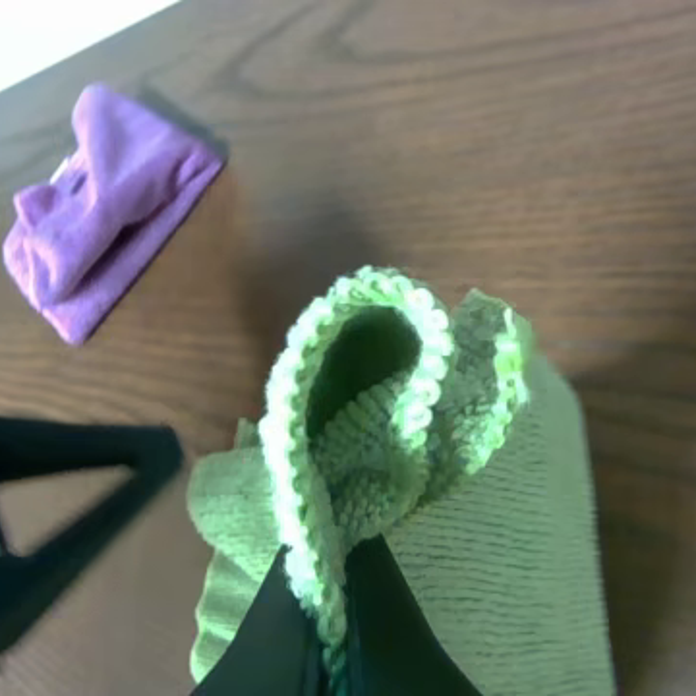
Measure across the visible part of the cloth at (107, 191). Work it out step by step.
True size ~ 13.8 cm
Edges: (29, 299), (161, 118)
Apparent size = sqrt((161 - 29)**2 + (299 - 118)**2) = 224 px
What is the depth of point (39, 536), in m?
0.372
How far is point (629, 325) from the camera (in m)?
0.215
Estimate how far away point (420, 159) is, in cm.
29.3
